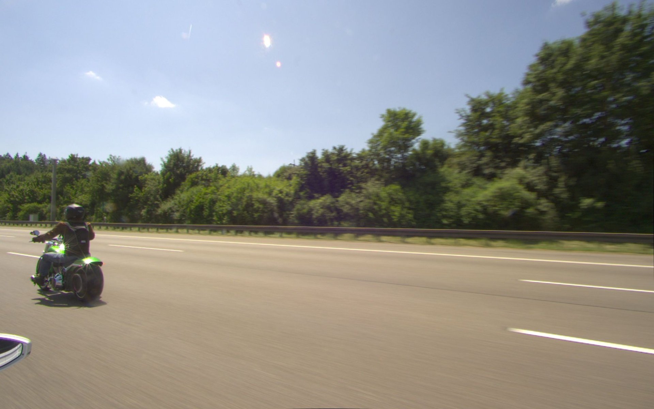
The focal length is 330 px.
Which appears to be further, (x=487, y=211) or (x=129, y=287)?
(x=487, y=211)

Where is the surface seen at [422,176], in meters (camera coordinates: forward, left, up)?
(25.45, -7.26, 2.53)

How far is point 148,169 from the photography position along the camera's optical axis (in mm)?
42739

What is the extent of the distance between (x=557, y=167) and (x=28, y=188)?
2896 inches

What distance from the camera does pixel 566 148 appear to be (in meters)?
18.5

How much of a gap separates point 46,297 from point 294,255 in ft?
23.8

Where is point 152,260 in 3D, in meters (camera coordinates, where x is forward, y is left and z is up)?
(10.71, 5.60, -1.54)

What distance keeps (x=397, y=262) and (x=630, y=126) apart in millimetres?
15996

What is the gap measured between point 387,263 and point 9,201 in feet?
245

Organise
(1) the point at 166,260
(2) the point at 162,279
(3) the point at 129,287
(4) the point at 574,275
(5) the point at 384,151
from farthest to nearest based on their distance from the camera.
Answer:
(5) the point at 384,151 → (1) the point at 166,260 → (4) the point at 574,275 → (2) the point at 162,279 → (3) the point at 129,287

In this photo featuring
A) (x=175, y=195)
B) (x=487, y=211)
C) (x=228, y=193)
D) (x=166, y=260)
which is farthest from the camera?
(x=175, y=195)

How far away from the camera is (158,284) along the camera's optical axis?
7.12 metres

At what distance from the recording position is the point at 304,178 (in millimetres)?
28835

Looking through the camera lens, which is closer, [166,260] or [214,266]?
[214,266]

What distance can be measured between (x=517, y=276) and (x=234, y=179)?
29.2 m

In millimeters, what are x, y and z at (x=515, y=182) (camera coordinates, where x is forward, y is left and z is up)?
(20663, -11598, 1705)

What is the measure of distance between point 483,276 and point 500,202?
13669 millimetres

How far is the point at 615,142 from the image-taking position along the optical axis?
17333 millimetres

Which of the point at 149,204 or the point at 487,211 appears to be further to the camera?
the point at 149,204

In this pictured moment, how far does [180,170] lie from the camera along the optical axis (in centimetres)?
3993

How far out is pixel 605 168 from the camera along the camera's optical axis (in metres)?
17.6

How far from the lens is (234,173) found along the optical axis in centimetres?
3589

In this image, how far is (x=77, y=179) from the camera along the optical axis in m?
51.8
